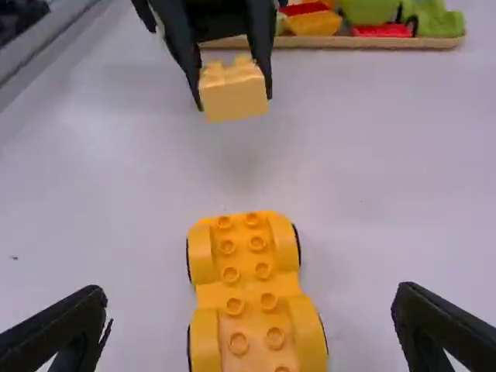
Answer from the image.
Direction to move the gripper sideways, toward the wooden tray @ column 384, row 44: right.
the depth move for the yellow block @ column 233, row 94 to reach the wooden tray @ column 384, row 44, relative to the camera, is farther
Which way the wooden tray @ column 384, row 44 moves to reach the yellow block @ column 233, row 94, left or right in the image: left.
